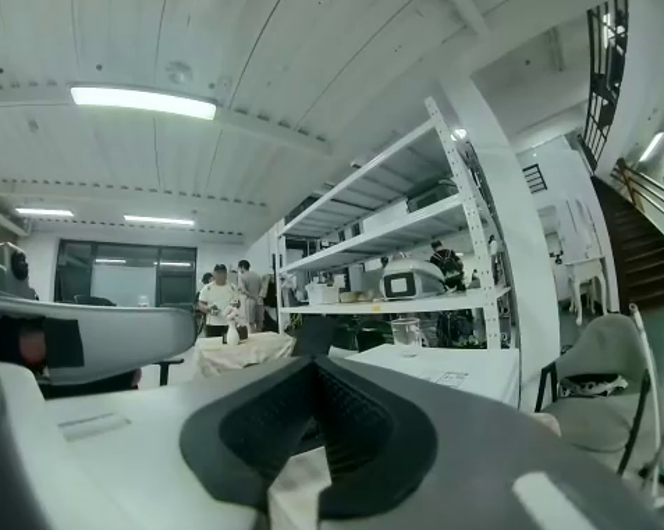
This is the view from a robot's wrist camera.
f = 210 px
How far does pixel column 430, row 196 lie from the point of view of this shot?
[a] 0.6 m
[b] 1.1 m
=> [b] 1.1 m
Between pixel column 358, row 180 and pixel column 199, row 199, which is nearer the lens?
[a] pixel column 199, row 199
[b] pixel column 358, row 180
=> [b] pixel column 358, row 180
For this image, determine the depth of pixel column 393, row 170.
[a] 1.2 m
[b] 0.7 m
=> [a] 1.2 m
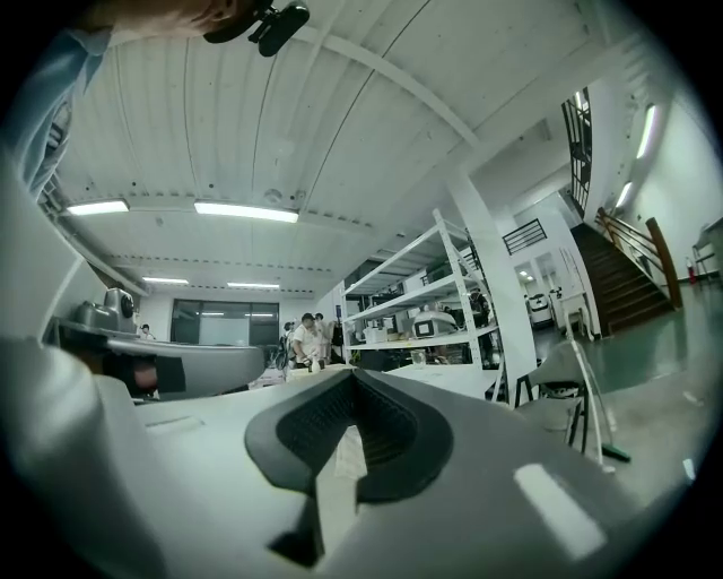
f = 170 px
How far does pixel column 354, row 236 lie from the point of view of this shot?
[a] 2.1 m
[b] 2.9 m
=> [b] 2.9 m
Between pixel column 242, row 186 and pixel column 301, row 257, which is nearer the lens?
[a] pixel column 301, row 257
[b] pixel column 242, row 186
=> [b] pixel column 242, row 186
For this image, determine the depth of pixel column 266, row 174.
[a] 0.2 m
[b] 1.5 m
[c] 0.4 m
[d] 0.8 m
=> [b] 1.5 m
